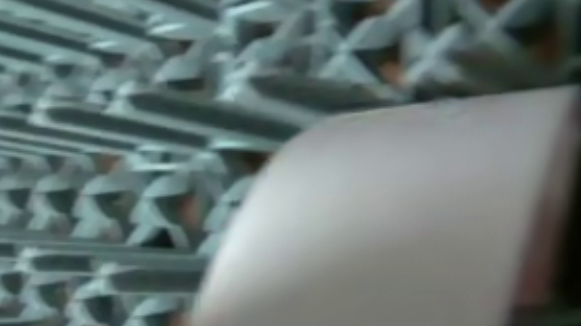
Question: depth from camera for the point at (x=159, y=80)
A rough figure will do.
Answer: about 33 centimetres

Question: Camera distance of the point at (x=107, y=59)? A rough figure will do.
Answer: about 36 centimetres

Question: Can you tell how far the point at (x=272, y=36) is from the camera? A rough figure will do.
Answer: about 27 centimetres

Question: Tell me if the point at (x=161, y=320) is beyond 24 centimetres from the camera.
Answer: yes

